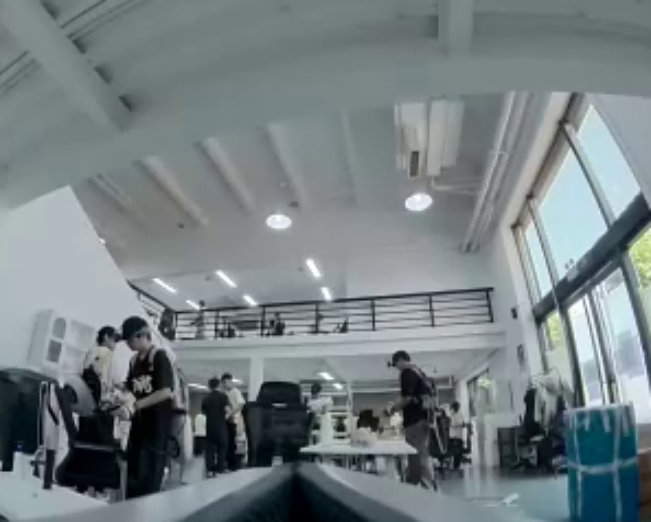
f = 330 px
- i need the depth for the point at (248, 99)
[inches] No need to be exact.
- Maybe 66 in.
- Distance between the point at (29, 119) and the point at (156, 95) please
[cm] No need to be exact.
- roughly 102 cm
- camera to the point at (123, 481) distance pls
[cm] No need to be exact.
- 160 cm.
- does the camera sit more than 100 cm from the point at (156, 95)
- Yep
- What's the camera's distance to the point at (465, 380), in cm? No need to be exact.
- Maybe 664 cm.
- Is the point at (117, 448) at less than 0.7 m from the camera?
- Nope
